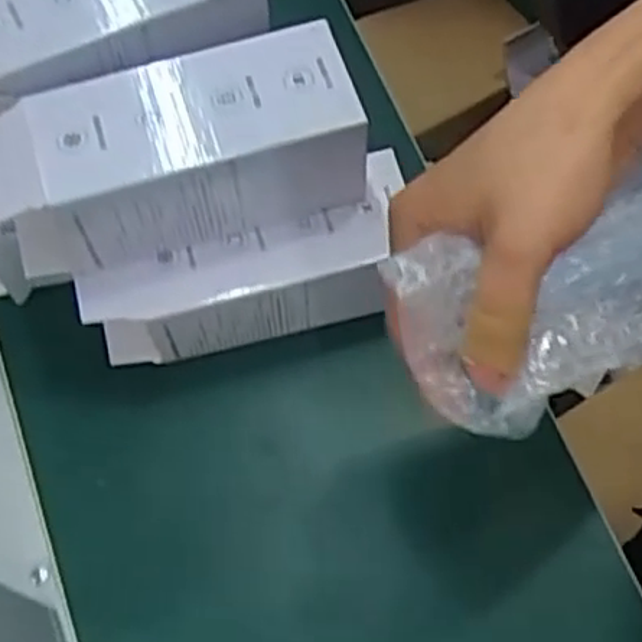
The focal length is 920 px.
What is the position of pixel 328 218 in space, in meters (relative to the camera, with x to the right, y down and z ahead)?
(0.004, -0.057, 0.517)

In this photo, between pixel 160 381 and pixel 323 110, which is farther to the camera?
pixel 160 381

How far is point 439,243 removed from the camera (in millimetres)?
325

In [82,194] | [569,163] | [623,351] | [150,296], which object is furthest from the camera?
[150,296]

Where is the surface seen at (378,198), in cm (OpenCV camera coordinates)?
(3.3, -7.0, 52.5)

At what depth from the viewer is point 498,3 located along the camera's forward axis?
3.622 ft

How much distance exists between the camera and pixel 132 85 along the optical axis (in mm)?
462

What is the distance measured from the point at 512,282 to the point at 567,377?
49mm

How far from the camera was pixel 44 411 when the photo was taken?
55.7 centimetres

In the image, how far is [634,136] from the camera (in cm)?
34.1

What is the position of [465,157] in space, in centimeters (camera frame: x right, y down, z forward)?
(5.3, -6.0, 33.7)

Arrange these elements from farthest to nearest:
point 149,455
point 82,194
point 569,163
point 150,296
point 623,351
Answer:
point 149,455 → point 150,296 → point 82,194 → point 623,351 → point 569,163

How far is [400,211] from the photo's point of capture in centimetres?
35.2

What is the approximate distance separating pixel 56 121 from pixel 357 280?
6.99 inches

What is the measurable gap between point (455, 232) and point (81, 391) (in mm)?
305

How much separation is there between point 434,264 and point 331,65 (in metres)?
0.188

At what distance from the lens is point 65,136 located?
45.4cm

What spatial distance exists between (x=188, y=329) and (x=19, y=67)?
157mm

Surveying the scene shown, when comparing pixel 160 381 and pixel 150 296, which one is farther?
pixel 160 381

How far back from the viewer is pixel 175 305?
0.496 m

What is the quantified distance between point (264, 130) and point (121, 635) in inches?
11.18

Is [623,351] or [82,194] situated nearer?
[623,351]

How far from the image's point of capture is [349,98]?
1.518 ft
